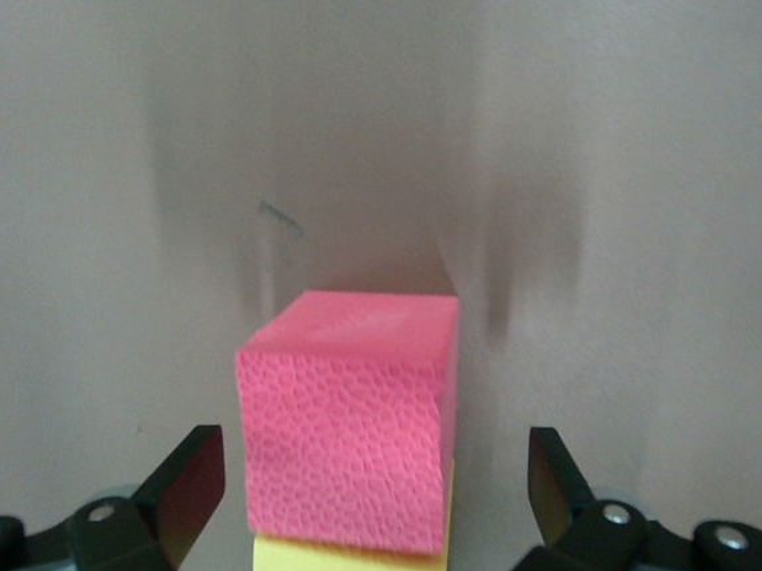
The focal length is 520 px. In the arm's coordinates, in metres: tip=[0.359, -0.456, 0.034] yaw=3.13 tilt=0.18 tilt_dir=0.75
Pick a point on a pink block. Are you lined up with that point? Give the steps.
Pink block: pixel (348, 379)
Going straight down, the gripper lands at: (376, 457)
Offset right in the image ≈ -0.002 m
Offset up in the image ≈ 0.035 m
Image right, in the arm's axes = (cos(yaw), sin(yaw)) = (cos(3.13), sin(3.13)) = (-1.000, 0.012)
Image up, in the arm's axes = (-sin(yaw), cos(yaw)) = (-0.012, -1.000)
Move = offset right · image right + offset up · image up = -0.002 · (-1.000, 0.012) + 0.035 · (-0.012, -1.000) = (0.002, -0.035) m
Target = tip + move = (0.359, -0.456) + (0.002, -0.035) = (0.361, -0.491) m
Distance to move = √(0.002² + (-0.035)²) = 0.035 m
Lined up (within 0.02 m)? 0.035 ≥ 0.02, so no
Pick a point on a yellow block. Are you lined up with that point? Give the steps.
Yellow block: pixel (278, 556)
Going straight down, the gripper lands at: (376, 457)
Offset right in the image ≈ -0.028 m
Offset up in the image ≈ -0.023 m
Image right, in the arm's axes = (cos(yaw), sin(yaw)) = (cos(3.13), sin(3.13)) = (-1.000, 0.012)
Image up, in the arm's axes = (-sin(yaw), cos(yaw)) = (-0.012, -1.000)
Move = offset right · image right + offset up · image up = -0.028 · (-1.000, 0.012) + (-0.023) · (-0.012, -1.000) = (0.028, 0.023) m
Target = tip + move = (0.359, -0.456) + (0.028, 0.023) = (0.387, -0.433) m
Distance to move = √(0.028² + 0.023²) = 0.036 m
Lined up (within 0.02 m)? 0.036 ≥ 0.02, so no
